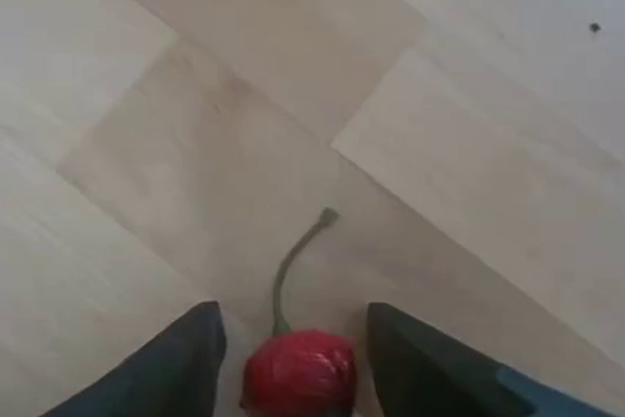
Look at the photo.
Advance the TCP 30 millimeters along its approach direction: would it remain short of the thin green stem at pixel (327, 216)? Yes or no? no
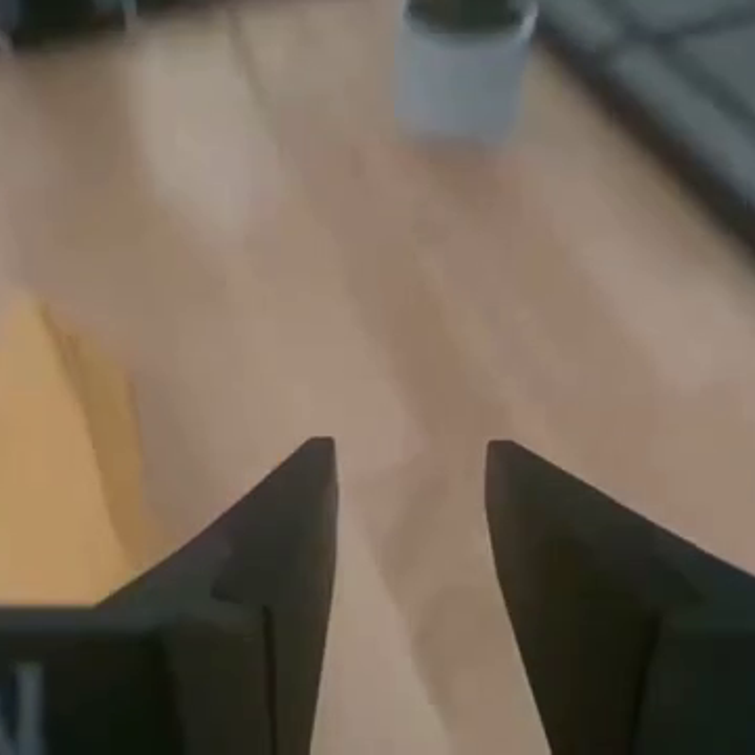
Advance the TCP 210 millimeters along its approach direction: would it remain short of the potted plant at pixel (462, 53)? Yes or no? yes
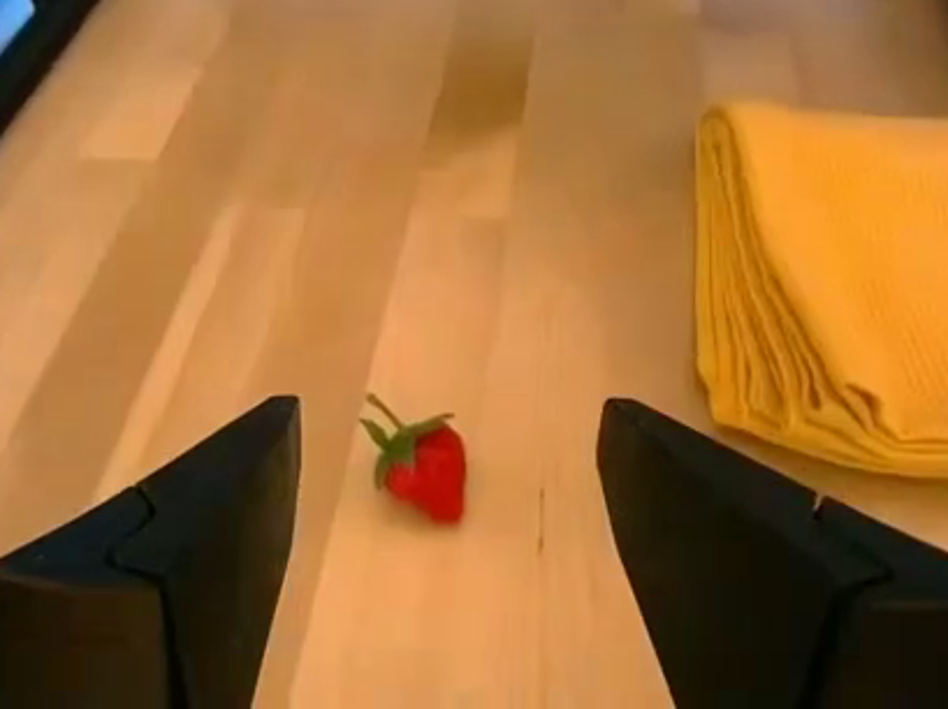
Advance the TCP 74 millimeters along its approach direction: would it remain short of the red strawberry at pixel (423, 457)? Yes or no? yes
